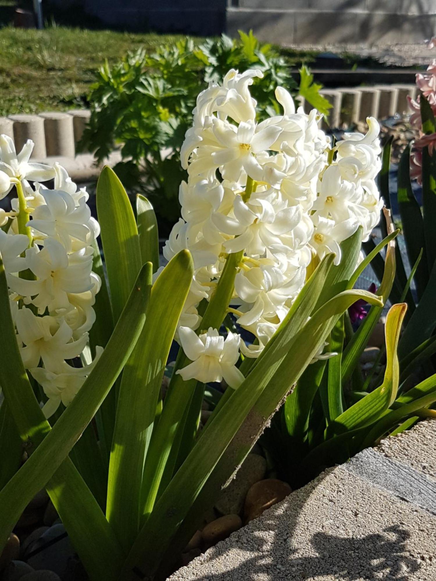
- width of the white blossom cluster at (263, 211) (centimetres): 9.7
- width of the long strap-shaped leaf at (143, 396) (centimetres): 2.0
- width of the green flower stem at (185, 388) (centimetres): 1.3
- max dimension of the white blossom cluster at (263, 211) (centimetres): 14.9
